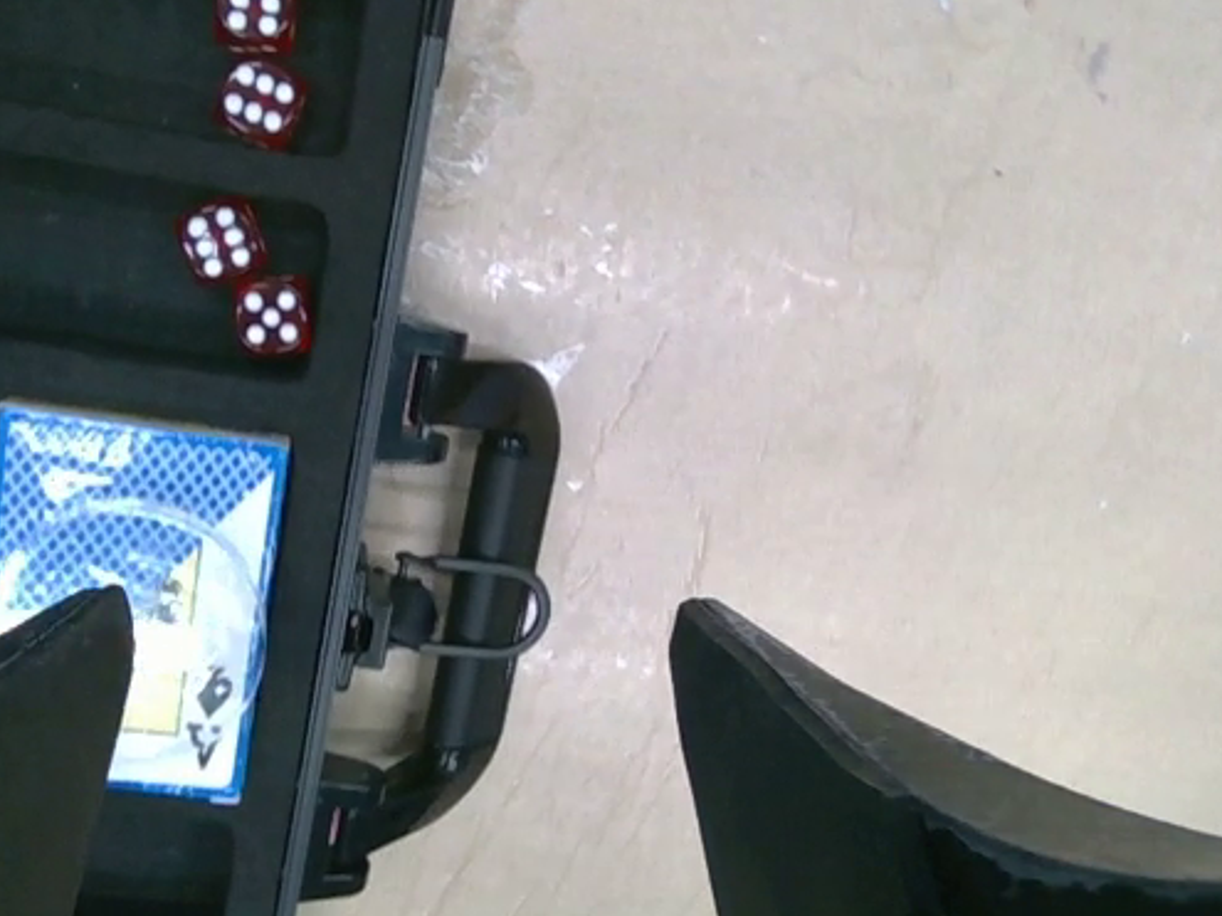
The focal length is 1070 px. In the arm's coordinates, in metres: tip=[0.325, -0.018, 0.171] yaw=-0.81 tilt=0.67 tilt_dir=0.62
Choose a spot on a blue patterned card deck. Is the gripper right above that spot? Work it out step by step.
Blue patterned card deck: at (129, 499)
Going straight down, the gripper lands at: (370, 460)
Offset right in the picture ≈ -0.054 m
Offset up in the picture ≈ -0.006 m
Picture right, in the arm's axes = (cos(yaw), sin(yaw)) = (cos(-0.81), sin(-0.81)) = (0.689, -0.724)
Picture up, in the arm's axes = (-sin(yaw), cos(yaw)) = (0.724, 0.689)
Move = offset right × picture right + offset up × picture up = -0.054 × (0.689, -0.724) + (-0.006) × (0.724, 0.689) = (-0.042, 0.035) m
New position = tip + move = (0.325, -0.018) + (-0.042, 0.035) = (0.283, 0.017) m
Distance to move = √((-0.042)² + 0.035²) = 0.055 m
Lined up (within 0.02 m)? 0.055 ≥ 0.02, so no
